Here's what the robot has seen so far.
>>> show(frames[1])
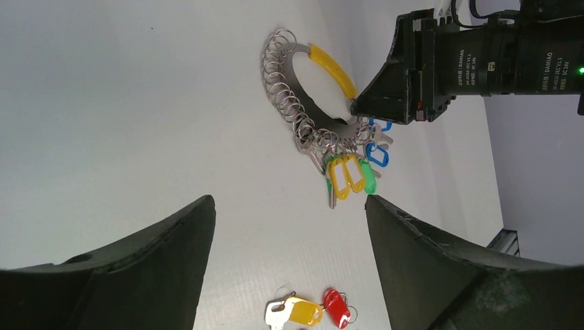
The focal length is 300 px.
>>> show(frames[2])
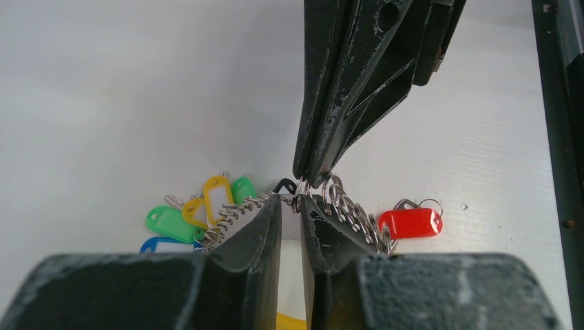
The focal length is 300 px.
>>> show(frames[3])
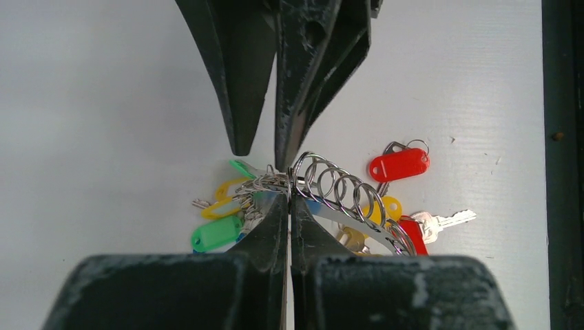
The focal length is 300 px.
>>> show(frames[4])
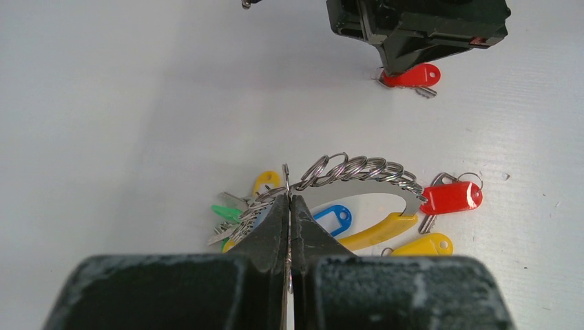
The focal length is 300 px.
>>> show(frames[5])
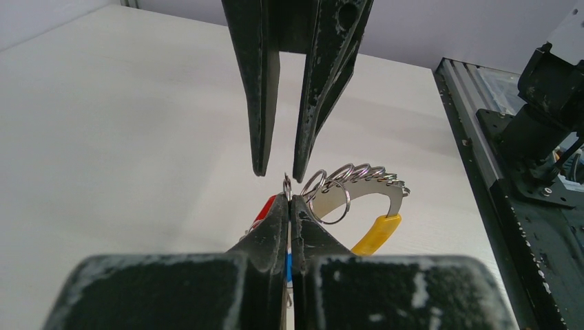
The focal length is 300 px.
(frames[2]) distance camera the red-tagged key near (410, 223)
8.9 inches
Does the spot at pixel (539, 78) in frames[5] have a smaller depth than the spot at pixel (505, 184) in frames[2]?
no
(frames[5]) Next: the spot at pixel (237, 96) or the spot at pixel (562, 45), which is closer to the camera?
the spot at pixel (562, 45)
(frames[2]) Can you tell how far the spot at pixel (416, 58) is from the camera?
5.8 inches
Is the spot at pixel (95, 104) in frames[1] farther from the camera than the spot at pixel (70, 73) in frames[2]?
no
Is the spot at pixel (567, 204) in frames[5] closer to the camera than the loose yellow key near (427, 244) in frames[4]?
no
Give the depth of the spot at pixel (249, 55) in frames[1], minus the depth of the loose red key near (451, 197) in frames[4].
1.9 inches
